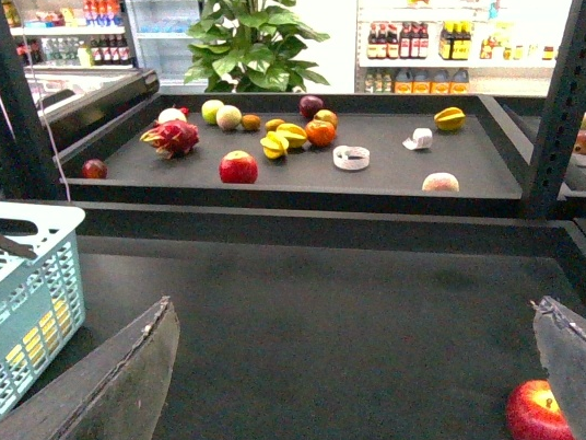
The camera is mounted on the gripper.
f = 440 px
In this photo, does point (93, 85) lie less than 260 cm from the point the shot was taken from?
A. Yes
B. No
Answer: A.
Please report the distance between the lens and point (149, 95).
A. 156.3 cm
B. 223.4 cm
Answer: A.
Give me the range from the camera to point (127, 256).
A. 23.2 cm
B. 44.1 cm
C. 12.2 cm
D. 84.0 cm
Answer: D.
